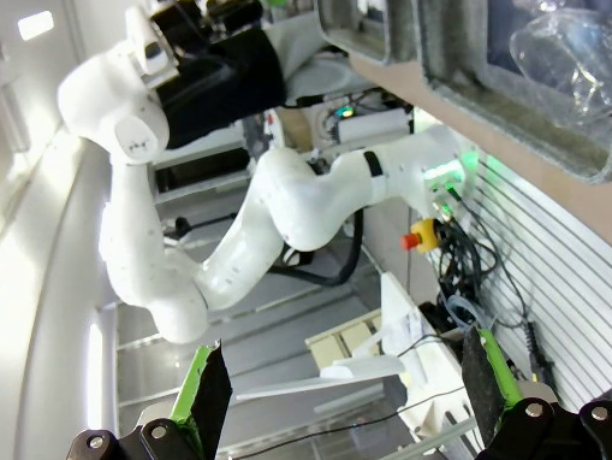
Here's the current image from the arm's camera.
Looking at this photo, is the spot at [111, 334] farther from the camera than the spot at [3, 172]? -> yes
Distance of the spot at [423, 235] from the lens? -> roughly 1.00 m
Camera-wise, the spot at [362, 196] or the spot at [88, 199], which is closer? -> the spot at [362, 196]
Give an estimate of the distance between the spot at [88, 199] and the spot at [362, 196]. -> roughly 3.80 m
